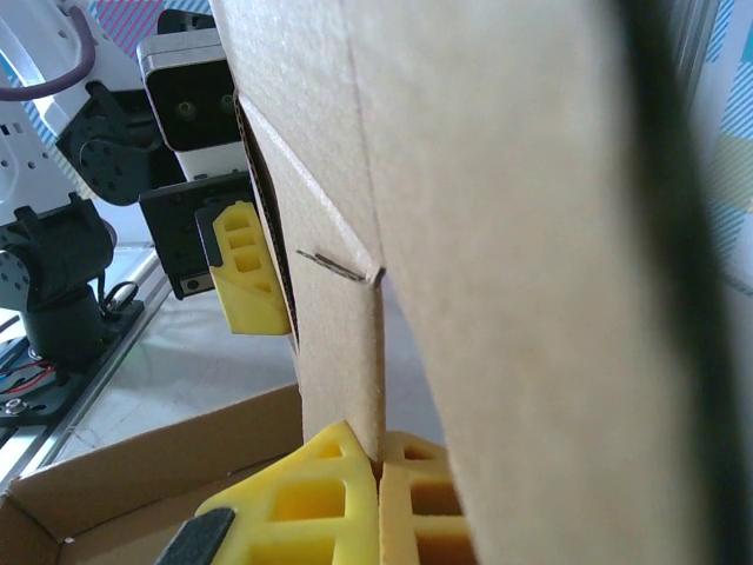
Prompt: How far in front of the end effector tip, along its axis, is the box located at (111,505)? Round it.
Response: 0.11 m

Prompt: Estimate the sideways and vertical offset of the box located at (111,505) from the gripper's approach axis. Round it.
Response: 0.15 m to the left, 0.16 m down

